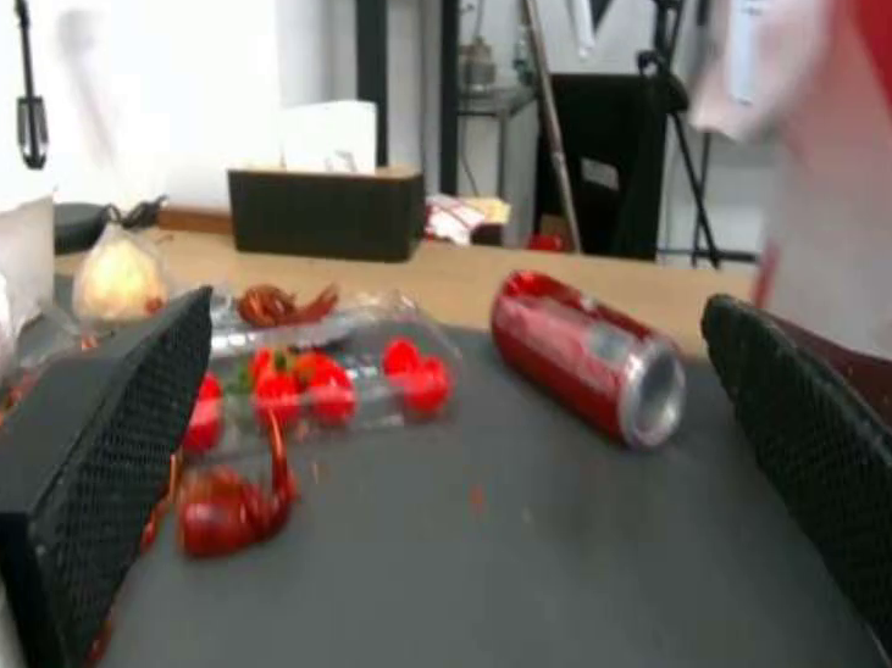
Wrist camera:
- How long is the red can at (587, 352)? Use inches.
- Roughly 5.8 inches.
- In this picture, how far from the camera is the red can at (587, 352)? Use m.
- 0.382 meters or so.
